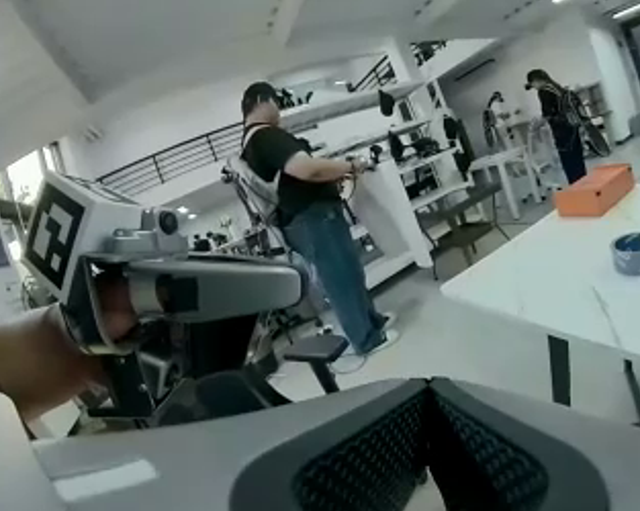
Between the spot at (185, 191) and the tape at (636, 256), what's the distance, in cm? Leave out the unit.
877.5

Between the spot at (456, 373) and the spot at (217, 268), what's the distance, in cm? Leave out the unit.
153.6

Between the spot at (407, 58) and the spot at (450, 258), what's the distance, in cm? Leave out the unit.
255.2

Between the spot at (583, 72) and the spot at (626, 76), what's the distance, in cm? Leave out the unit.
111.4

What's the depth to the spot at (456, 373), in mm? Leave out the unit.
1403

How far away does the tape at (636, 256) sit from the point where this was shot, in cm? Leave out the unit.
31.7

